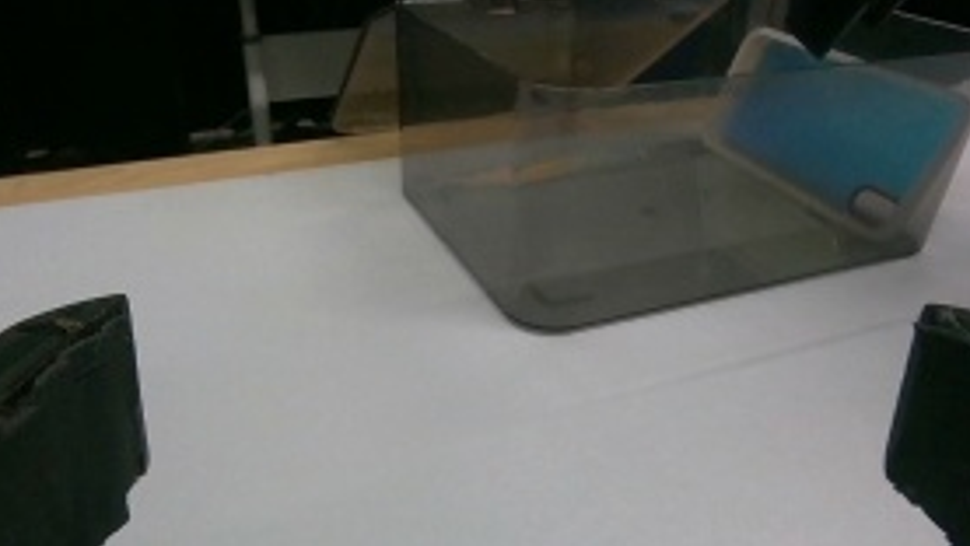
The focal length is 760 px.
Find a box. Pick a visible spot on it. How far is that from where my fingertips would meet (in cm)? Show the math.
Where the fingertips would meet: pixel (513, 345), depth ~ 11.2 cm
Box: pixel (660, 166), depth ~ 27.4 cm
Ahead = object depth - fingertip depth = 27.4 - 11.2 = 16.2 cm
Right of the fingertips ~ 6.8 cm
Down from the fingertips ~ -5.5 cm
Straight-line distance = sqrt(ahead**2 + right**2 + down**2) = sqrt(16.2**2 + 6.8**2 + (-5.5)**2) = 18.4 cm
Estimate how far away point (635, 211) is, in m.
0.281
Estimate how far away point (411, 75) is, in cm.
36.0
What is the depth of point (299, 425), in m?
0.252
